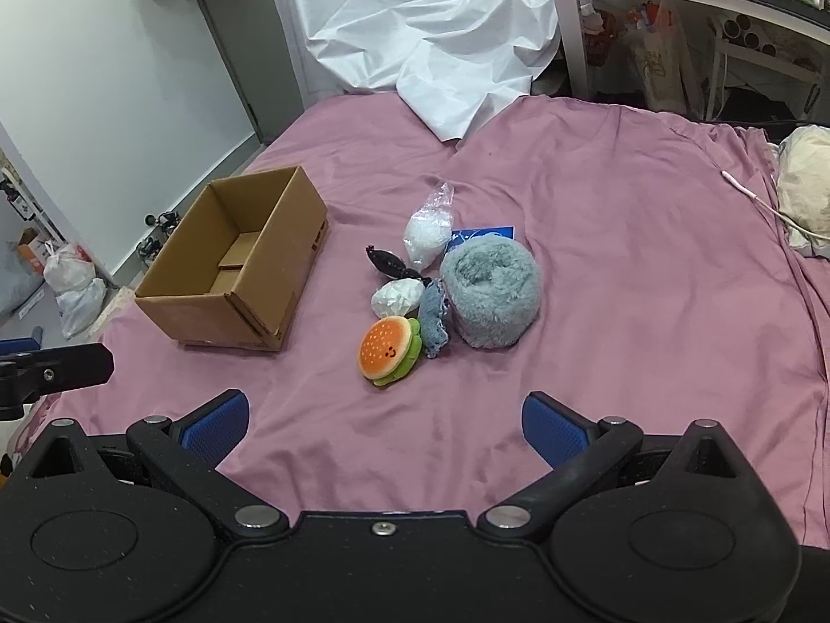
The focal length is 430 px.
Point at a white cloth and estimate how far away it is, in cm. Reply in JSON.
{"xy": [376, 12], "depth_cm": 78.4}
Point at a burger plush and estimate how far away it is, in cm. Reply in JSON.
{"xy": [389, 351], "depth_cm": 34.2}
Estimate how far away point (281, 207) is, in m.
0.430
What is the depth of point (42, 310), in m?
1.447
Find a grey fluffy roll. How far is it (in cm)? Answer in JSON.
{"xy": [491, 278], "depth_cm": 32.7}
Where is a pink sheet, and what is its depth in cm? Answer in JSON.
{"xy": [679, 309], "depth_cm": 32.0}
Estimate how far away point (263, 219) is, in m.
0.548
